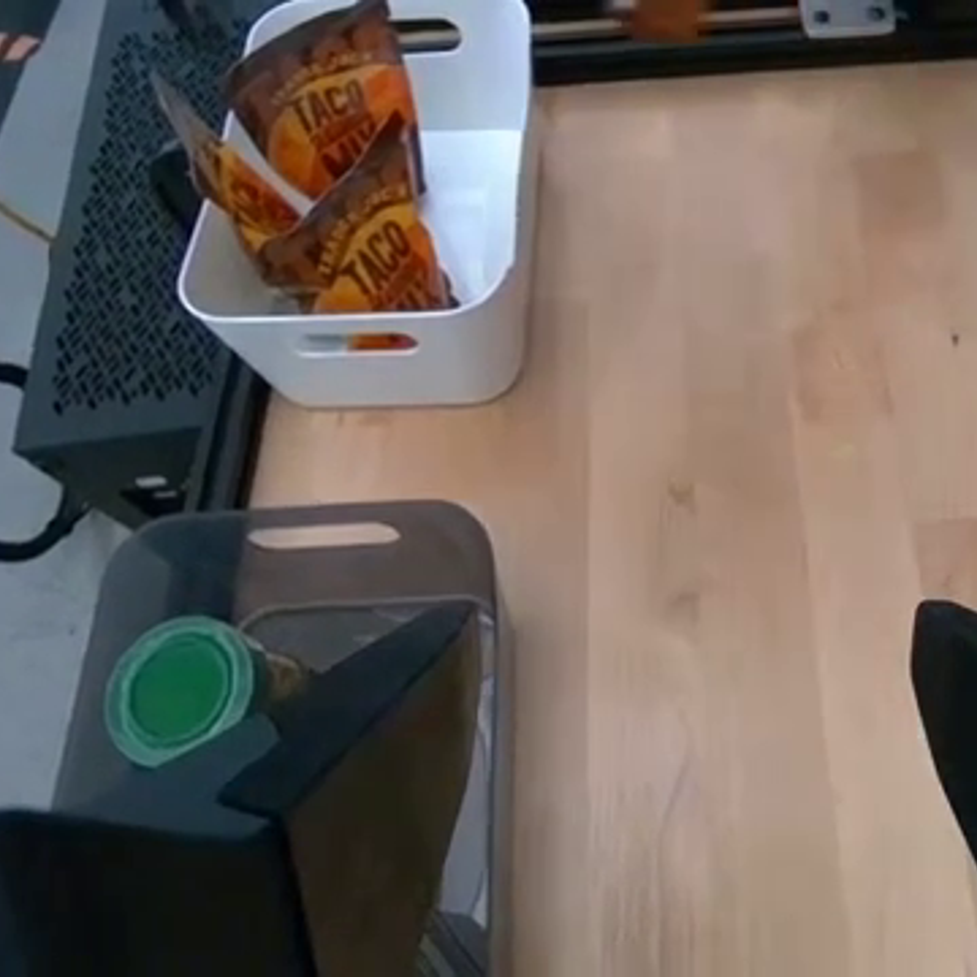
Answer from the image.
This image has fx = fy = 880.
Estimate the left/right move needed to align the gripper with the dark grey bin seen at 332,554. No need to be exact. Say it as you would aloud.
left by twelve centimetres
Is the dark grey bin seen at 332,554 beyond where the jaws end up after a 9.6 centimetres advance along their pointing direction? Reply YES or NO.
YES
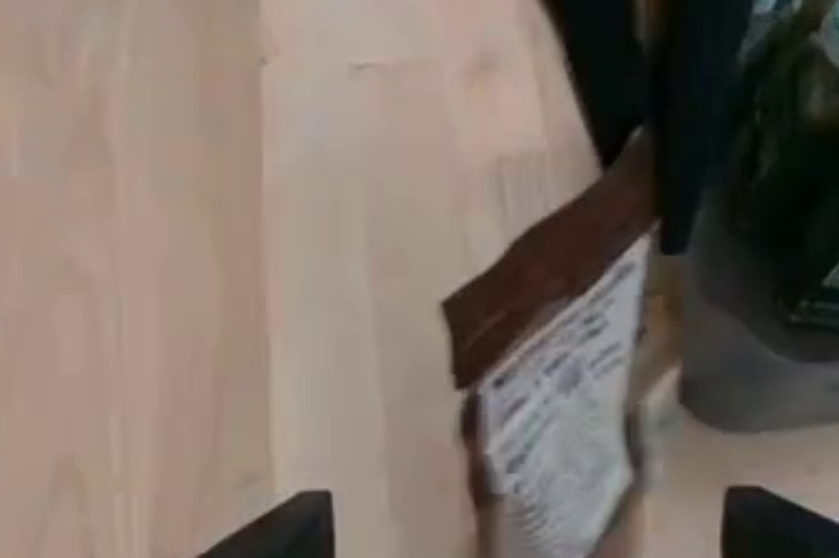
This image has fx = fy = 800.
Estimate the left/right move needed to align the gripper with the dark grey bin seen at 820,368. No need to be exact. Say it as you would aloud.
right by eleven centimetres
Is the dark grey bin seen at 820,368 beyond where the jaws end up after a 9.7 centimetres advance along their pointing direction? Reply YES or NO.
YES
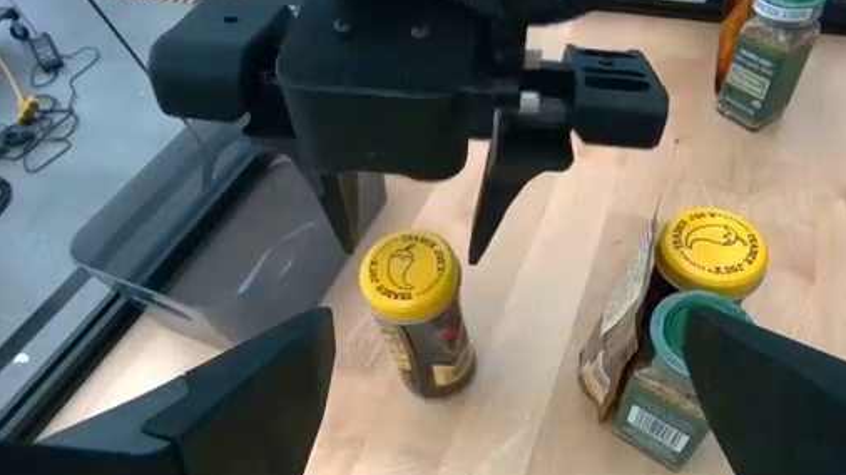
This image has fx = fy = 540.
Estimate the left/right move needed to align the gripper with the orange-brown packet. No need to be exact. Say it as you would aloud.
right by seven centimetres
Is the orange-brown packet beyond where the jaws end up after a 20 centimetres advance along their pointing direction? Reply YES or NO.
NO
